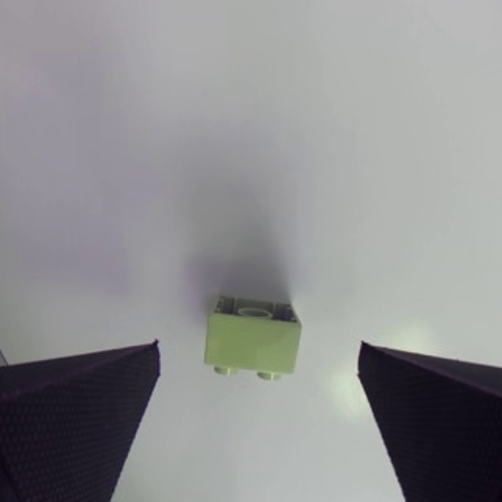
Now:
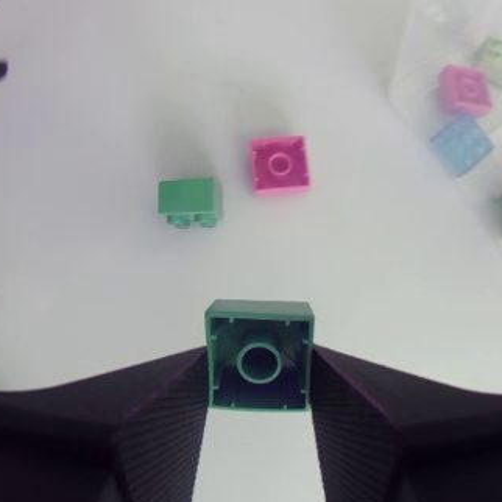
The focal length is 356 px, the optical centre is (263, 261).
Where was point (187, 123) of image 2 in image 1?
out of view
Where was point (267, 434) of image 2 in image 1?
[315, 97]
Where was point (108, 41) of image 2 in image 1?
out of view
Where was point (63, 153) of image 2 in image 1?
out of view
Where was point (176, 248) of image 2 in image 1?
out of view
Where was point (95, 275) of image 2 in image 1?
out of view
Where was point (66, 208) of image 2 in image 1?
out of view
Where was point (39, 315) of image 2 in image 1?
out of view
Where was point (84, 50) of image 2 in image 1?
out of view
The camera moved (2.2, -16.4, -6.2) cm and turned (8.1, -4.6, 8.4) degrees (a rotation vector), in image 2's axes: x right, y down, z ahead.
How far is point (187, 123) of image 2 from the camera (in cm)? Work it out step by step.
Same point in image 1: out of view, so can't triangulate
Depth by eye: about 22.1 cm
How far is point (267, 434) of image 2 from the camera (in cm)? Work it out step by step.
Same point in image 1: (315, 97)
Lens distortion: too large to triangulate
Depth by eye: about 20.8 cm
